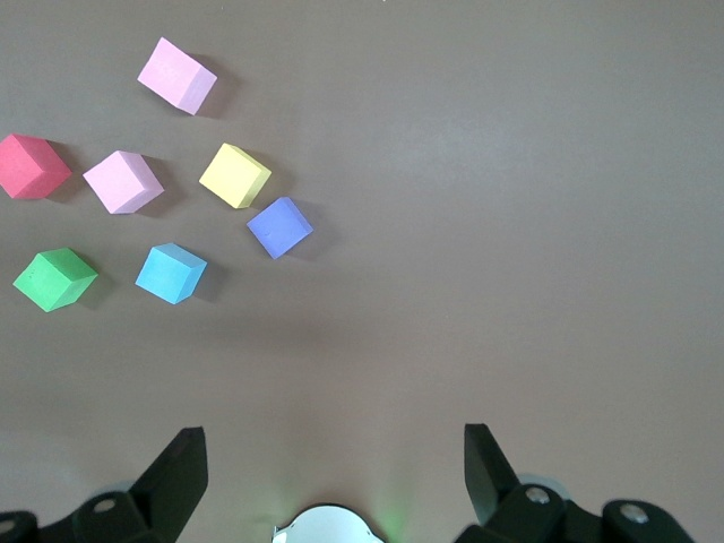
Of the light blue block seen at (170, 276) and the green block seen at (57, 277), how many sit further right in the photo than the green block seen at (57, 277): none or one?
one
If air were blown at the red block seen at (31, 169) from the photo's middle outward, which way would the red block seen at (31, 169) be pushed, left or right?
left
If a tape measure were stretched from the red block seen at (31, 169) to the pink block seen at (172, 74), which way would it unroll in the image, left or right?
right
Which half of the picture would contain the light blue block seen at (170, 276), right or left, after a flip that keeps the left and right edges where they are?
left
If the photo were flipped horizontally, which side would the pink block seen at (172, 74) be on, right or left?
right
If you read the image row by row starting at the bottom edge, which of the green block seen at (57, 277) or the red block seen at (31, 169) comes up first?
the green block
